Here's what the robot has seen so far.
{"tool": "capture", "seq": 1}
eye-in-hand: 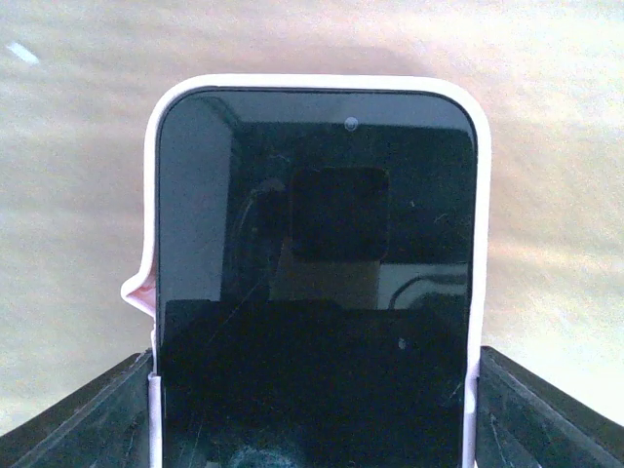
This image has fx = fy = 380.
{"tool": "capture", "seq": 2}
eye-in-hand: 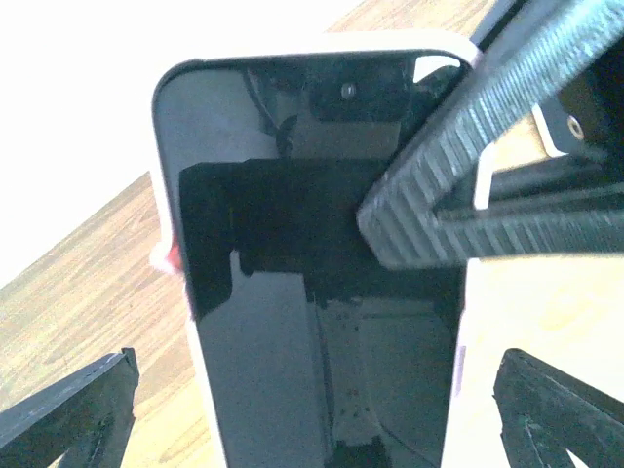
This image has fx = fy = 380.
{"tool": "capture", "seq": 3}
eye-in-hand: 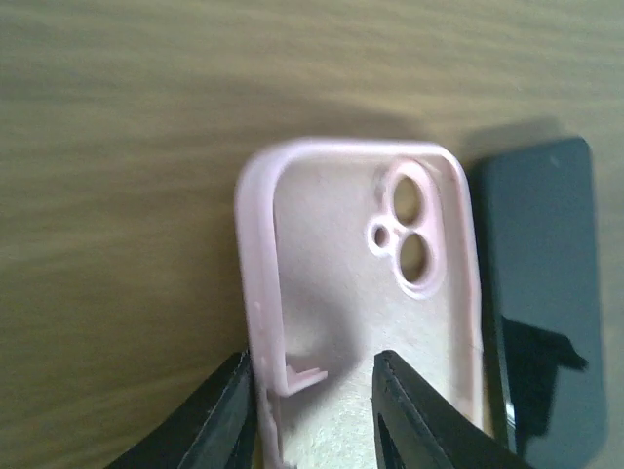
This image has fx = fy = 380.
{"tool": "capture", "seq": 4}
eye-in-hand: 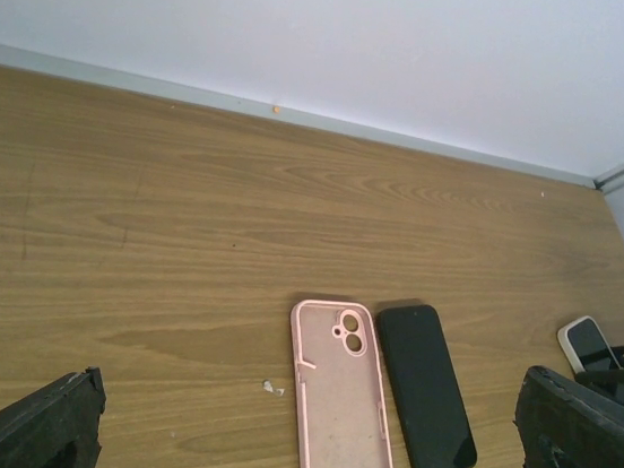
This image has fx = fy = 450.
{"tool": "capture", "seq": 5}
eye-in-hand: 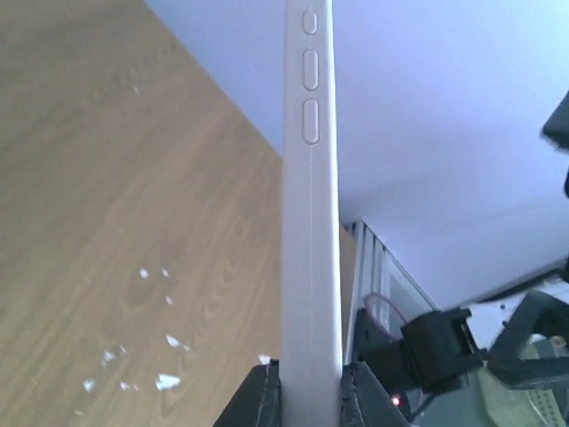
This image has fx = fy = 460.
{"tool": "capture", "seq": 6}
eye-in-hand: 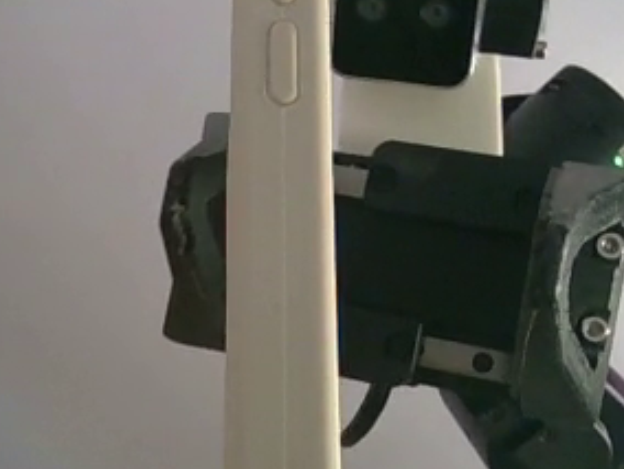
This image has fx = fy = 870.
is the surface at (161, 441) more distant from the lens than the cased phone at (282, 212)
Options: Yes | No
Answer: Yes
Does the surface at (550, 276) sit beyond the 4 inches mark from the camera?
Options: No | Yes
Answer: Yes
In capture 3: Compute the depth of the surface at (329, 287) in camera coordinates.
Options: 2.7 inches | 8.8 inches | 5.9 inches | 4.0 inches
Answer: 4.0 inches
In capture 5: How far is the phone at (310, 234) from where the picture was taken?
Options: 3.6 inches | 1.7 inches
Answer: 3.6 inches
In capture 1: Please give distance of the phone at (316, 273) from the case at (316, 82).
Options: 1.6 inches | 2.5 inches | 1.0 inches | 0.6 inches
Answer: 1.6 inches
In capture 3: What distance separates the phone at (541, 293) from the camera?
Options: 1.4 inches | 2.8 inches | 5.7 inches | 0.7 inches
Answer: 5.7 inches
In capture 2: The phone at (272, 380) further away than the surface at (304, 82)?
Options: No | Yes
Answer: Yes
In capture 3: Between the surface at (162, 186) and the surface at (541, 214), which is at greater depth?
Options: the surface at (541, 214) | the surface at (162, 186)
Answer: the surface at (541, 214)
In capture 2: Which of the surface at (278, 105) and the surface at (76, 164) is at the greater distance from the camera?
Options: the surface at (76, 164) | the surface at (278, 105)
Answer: the surface at (76, 164)
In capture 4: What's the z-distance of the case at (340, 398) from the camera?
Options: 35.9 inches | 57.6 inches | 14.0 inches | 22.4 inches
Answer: 14.0 inches
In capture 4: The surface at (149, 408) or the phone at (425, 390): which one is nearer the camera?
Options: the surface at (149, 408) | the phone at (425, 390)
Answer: the surface at (149, 408)
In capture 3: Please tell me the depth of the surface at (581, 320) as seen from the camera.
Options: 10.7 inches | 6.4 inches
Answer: 6.4 inches
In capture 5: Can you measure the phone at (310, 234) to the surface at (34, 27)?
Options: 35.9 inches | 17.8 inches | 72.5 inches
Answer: 17.8 inches
